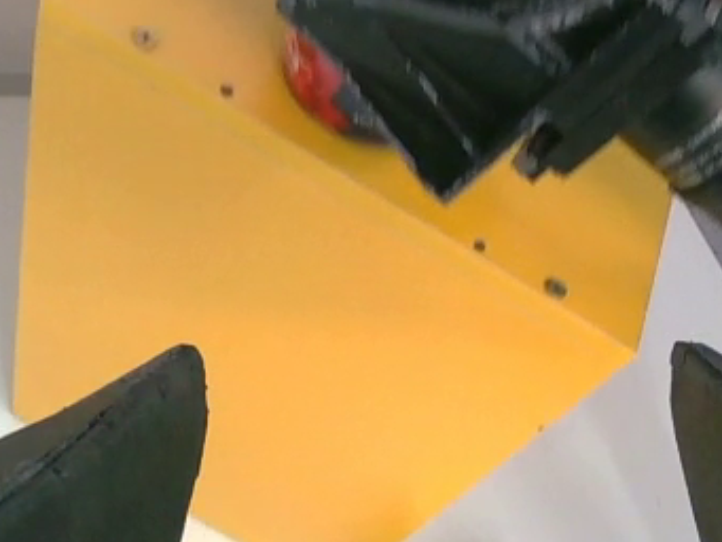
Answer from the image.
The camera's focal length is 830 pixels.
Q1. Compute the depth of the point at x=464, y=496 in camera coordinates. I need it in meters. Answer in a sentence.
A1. From the lens, the point at x=464, y=496 is about 0.630 m away.

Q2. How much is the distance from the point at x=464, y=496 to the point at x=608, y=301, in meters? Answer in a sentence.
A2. The direct distance between the point at x=464, y=496 and the point at x=608, y=301 works out to 0.371 m.

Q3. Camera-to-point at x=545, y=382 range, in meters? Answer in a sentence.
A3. The z-distance from the camera to the point at x=545, y=382 is 0.317 m.

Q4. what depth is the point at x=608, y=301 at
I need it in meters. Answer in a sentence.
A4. By my estimate, the point at x=608, y=301 is 0.296 m from the camera.

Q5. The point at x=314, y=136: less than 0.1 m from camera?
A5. No

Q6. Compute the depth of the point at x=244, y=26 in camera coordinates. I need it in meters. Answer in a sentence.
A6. By my estimate, the point at x=244, y=26 is 0.309 m from the camera.

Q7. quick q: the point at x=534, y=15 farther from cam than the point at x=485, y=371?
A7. No

